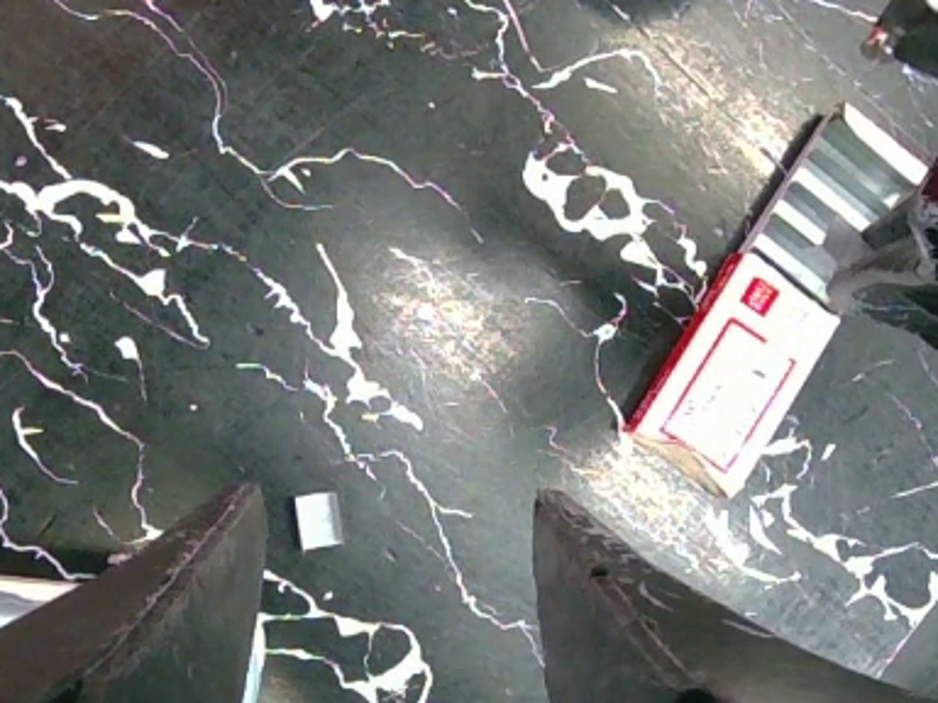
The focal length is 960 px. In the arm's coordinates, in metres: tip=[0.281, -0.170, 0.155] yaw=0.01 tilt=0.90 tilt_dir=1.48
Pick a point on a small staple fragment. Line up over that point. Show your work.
Small staple fragment: at (318, 518)
Where the gripper would land: (339, 463)
Gap right in the picture: about -0.006 m
Gap up in the picture: about -0.017 m
Picture right, in the arm's axes = (cos(yaw), sin(yaw)) = (cos(0.01), sin(0.01)) = (1.000, 0.010)
Picture up, in the arm's axes = (-sin(yaw), cos(yaw)) = (-0.010, 1.000)
Move = gap right * picture right + gap up * picture up = -0.006 * (1.000, 0.010) + (-0.017) * (-0.010, 1.000) = (-0.006, -0.017) m
Goal = tip + move = (0.281, -0.170) + (-0.006, -0.017) = (0.275, -0.187) m
Distance to move = sqrt((-0.006)^2 + (-0.017)^2) = 0.018 m
Lined up before the move (within 0.02 m)? 0.018 < 0.02, so yes
